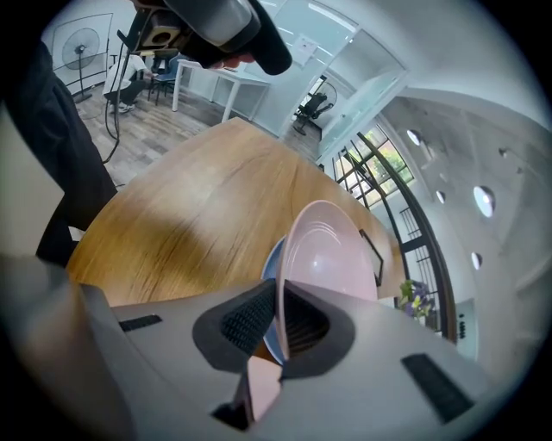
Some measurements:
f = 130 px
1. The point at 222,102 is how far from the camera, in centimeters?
177.8 cm
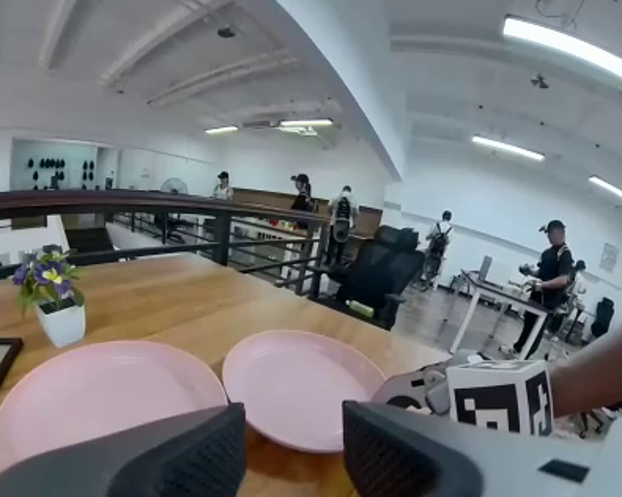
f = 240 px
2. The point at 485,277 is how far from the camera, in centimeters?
223.9 cm
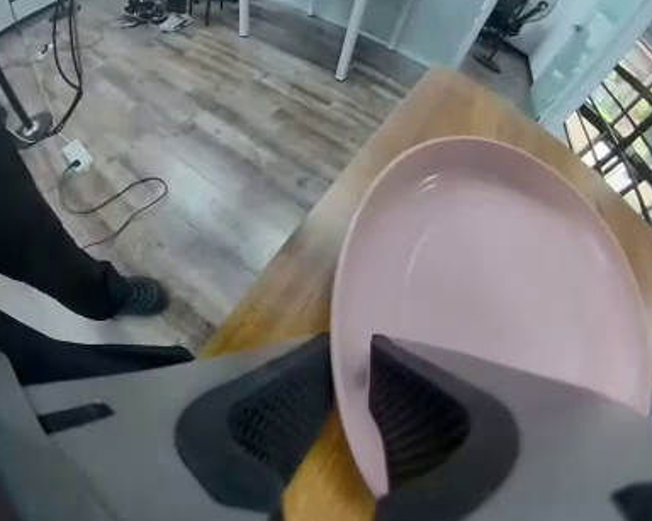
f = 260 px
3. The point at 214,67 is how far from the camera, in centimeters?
127.2 cm
